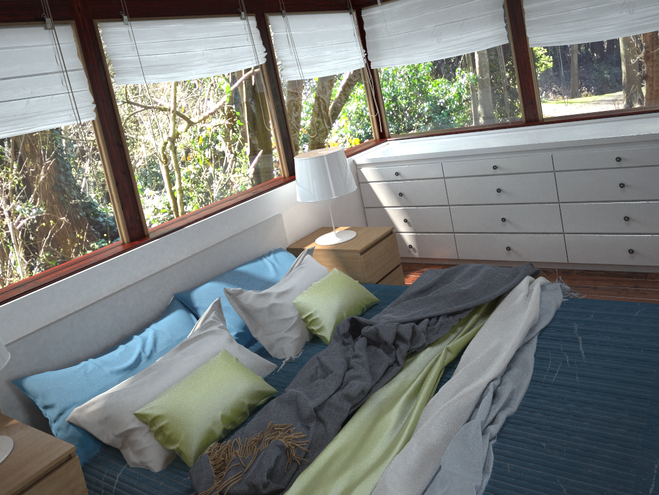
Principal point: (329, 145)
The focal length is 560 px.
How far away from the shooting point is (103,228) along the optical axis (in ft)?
9.54

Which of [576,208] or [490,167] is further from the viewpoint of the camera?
[490,167]

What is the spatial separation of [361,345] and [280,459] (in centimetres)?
57

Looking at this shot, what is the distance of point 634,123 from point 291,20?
2.49 meters

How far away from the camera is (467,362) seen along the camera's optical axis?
2.27 m

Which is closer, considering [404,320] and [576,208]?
[404,320]

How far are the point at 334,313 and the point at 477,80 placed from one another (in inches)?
99.0

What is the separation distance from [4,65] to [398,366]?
218 cm

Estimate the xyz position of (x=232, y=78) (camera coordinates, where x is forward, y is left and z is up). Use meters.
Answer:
(3.73, 0.65, 0.45)

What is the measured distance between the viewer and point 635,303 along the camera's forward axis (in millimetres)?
2549

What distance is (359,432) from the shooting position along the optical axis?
6.30ft

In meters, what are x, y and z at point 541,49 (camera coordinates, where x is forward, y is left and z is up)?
(4.23, -1.60, 0.72)

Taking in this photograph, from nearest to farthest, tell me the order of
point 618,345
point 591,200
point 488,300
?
point 618,345 → point 488,300 → point 591,200

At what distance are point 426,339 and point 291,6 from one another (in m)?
2.77

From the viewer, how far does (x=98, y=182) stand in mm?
2903

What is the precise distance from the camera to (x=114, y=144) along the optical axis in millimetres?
2992

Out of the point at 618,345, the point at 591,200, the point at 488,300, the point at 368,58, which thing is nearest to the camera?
the point at 618,345

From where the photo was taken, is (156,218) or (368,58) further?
(368,58)

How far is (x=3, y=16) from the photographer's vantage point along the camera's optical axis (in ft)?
8.51

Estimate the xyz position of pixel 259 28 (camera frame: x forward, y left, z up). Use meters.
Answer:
(3.98, 0.50, 0.83)

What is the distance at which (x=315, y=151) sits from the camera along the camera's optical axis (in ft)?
12.6

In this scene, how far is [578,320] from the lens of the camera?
2500 mm

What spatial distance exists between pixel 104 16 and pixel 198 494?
231 cm
